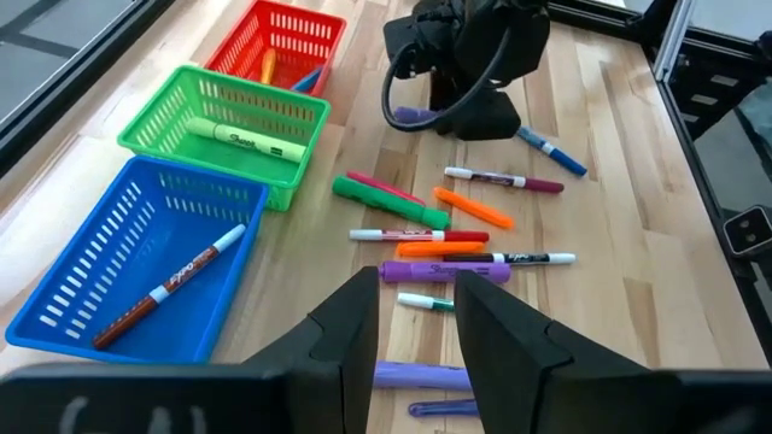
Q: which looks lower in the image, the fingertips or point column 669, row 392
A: Point column 669, row 392.
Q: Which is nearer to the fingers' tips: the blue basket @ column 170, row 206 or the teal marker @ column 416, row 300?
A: The teal marker.
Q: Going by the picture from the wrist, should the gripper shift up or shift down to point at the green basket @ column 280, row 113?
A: Up.
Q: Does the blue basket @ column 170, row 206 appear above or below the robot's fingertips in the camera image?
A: Above.
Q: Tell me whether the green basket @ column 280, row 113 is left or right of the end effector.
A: Left.
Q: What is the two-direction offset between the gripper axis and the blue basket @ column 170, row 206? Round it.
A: 0.20 meters to the left, 0.05 meters down.
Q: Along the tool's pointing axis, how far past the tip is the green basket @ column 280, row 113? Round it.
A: 0.32 meters.
